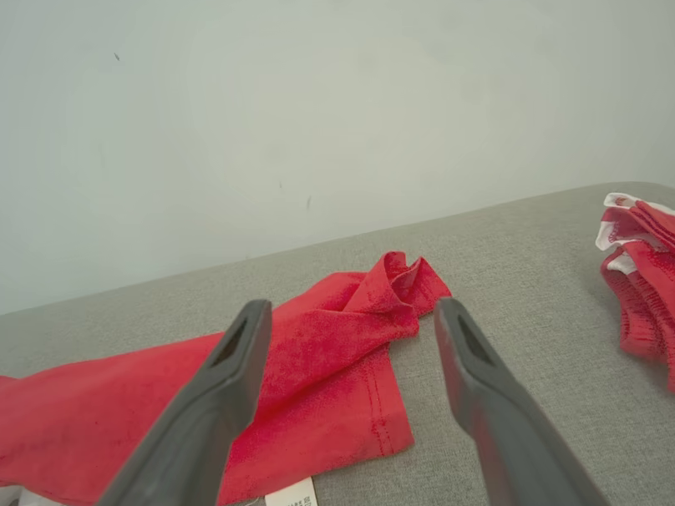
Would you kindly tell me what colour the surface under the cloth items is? The surface under the cloth items is grey.
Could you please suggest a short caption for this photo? Gripper above crumpled fabric items
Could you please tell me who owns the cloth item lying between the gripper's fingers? Can't tell from the photo.
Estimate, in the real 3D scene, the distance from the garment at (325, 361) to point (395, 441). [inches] 2.4 inches
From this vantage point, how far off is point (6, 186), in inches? 23.6 inches
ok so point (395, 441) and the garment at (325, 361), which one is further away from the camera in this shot The garment at (325, 361)
